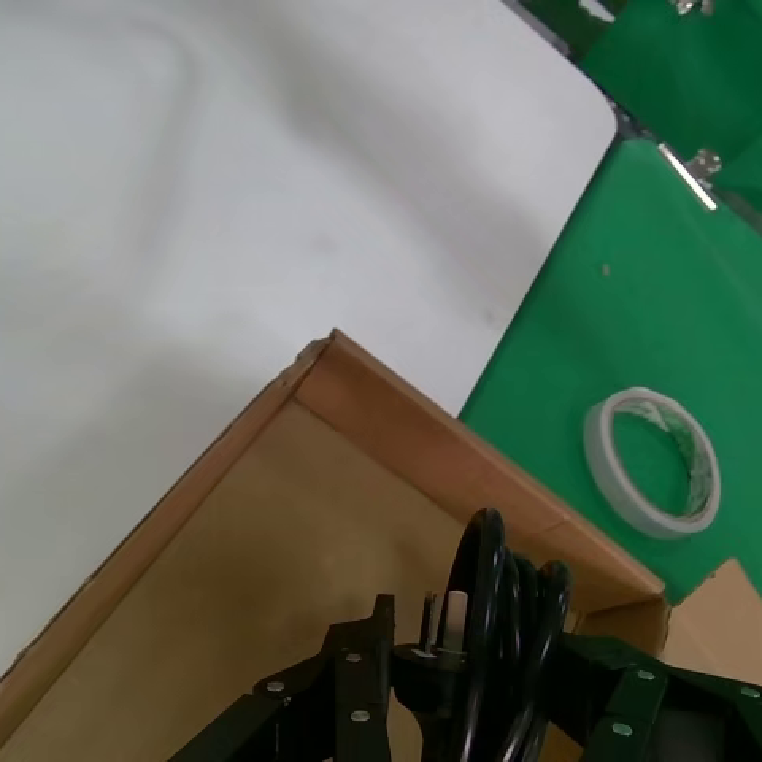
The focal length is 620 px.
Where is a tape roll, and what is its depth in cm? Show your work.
Position in the image: (645, 404)
Endpoints: (618, 392), (689, 534)
Span in the image = √((689 - 618)² + (534 - 392)²) = 159 px
True span ≈ 8.9 cm
Depth = focal length × true span / span in the image = 620 × 8.9 / 159 = 34.7 cm
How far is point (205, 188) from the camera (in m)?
0.308
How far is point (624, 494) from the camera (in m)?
0.338
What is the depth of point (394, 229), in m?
0.359
